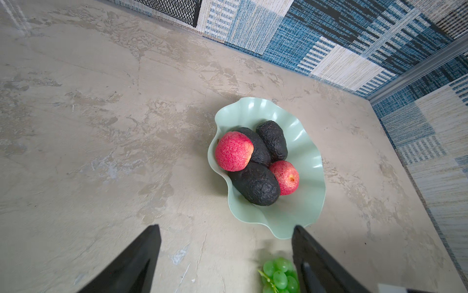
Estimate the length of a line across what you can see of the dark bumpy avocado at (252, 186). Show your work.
Real size ~ 5.7 cm
Edge pixels: (243, 195), (269, 170)
Size in the image = sqrt((269 - 243)**2 + (195 - 170)**2) = 36 px
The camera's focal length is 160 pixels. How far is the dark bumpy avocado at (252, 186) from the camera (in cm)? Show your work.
Depth = focal length * real size / size in the image = 160 * 5.7 / 36 = 25.3 cm
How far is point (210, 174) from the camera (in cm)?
28.8
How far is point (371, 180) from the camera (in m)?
0.46
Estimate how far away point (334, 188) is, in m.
0.39
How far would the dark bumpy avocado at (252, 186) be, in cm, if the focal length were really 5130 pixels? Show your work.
Depth = focal length * real size / size in the image = 5130 * 5.7 / 36 = 812.2 cm
